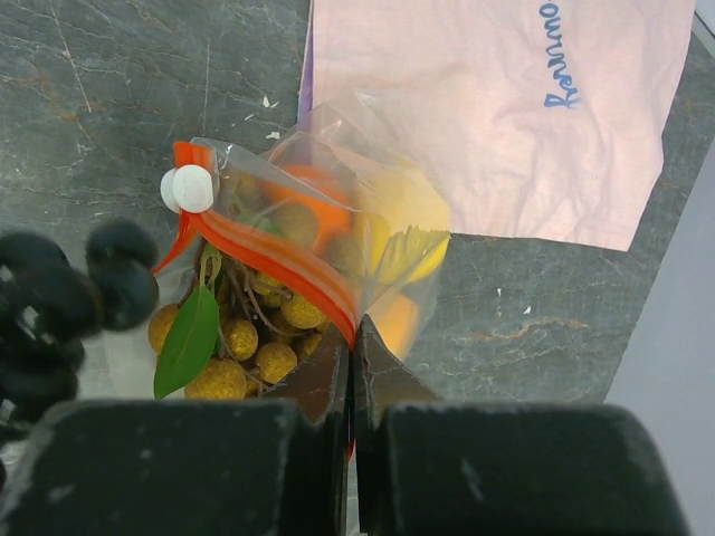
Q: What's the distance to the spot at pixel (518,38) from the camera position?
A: 37.3 cm
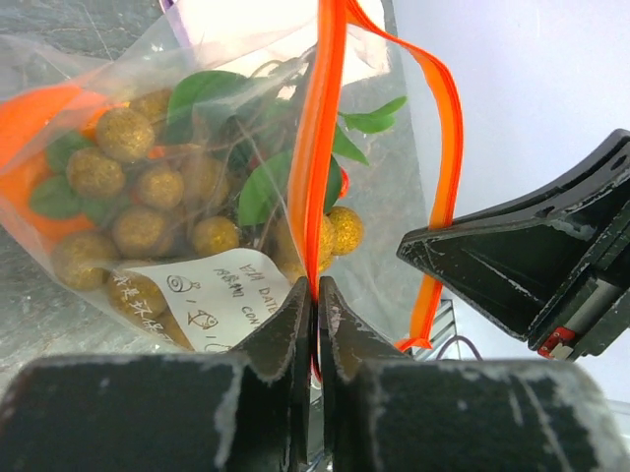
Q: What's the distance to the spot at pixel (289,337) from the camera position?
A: 8.9 cm
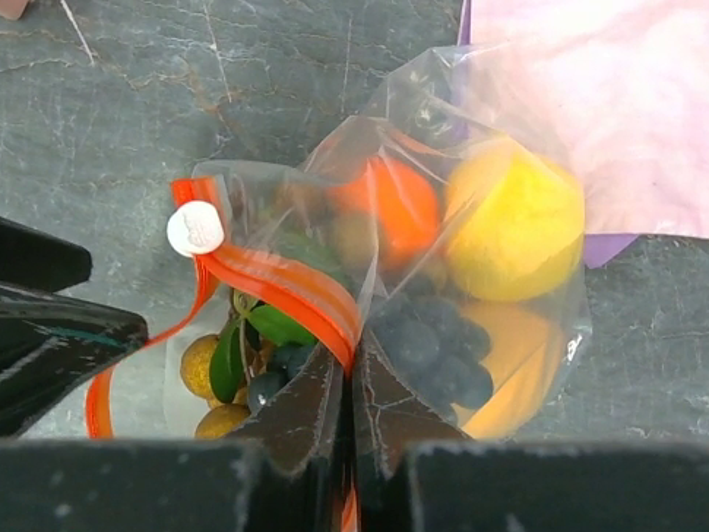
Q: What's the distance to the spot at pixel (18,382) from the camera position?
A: 16.7 cm
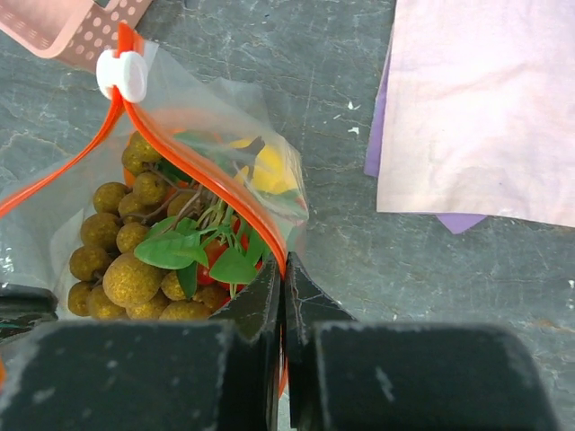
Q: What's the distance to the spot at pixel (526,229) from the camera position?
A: 34.8 cm
